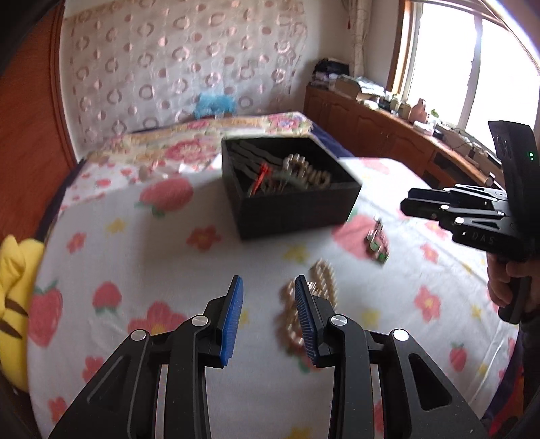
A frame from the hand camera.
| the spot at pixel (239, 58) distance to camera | 1.432 meters |
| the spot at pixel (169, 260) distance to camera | 0.181 meters |
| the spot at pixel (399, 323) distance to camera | 0.152 meters |
